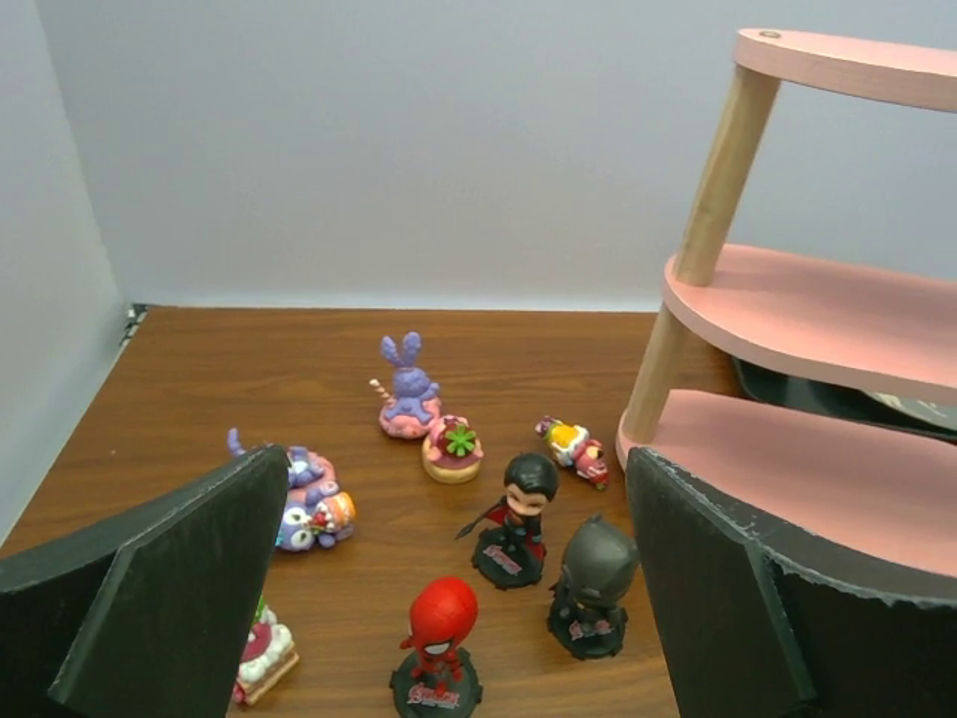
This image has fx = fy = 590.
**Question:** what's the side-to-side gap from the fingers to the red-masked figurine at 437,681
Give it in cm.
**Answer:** 2.3 centimetres to the left.

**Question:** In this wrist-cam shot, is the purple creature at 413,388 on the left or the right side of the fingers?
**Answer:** Left for the purple creature at 413,388.

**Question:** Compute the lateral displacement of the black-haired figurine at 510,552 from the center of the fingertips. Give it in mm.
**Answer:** 27 millimetres to the right or so.

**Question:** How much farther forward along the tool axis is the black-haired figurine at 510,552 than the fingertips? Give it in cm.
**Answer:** Roughly 11.2 centimetres ahead of the tips.

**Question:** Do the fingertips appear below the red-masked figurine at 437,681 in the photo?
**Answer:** No.

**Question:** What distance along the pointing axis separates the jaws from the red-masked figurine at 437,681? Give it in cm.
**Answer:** It's 1.3 centimetres.

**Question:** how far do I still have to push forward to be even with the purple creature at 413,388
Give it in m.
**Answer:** Looks like 0.266 metres.

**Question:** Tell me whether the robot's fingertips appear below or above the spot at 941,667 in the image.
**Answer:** In the image, the robot's fingertips are above the spot at 941,667.

